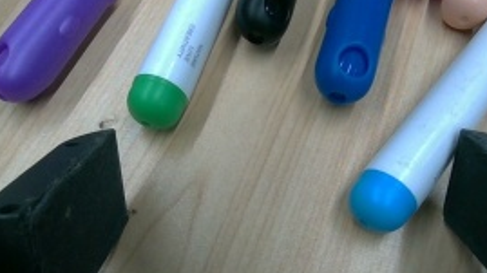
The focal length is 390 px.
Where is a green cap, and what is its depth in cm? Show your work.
Pixel: (156, 100)
Opposite edges: (130, 90), (179, 114)
Size in pixels = √((179 - 130)² + (114 - 90)²) = 55 px
Physical size ≈ 1.4 cm
Depth = focal length · physical size / size in pixels = 390 · 1.4 / 55 = 9.9 cm
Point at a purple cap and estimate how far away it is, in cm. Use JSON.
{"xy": [37, 46], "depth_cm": 10.4}
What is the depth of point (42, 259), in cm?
5.9
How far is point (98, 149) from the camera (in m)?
0.076
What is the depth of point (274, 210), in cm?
10.1
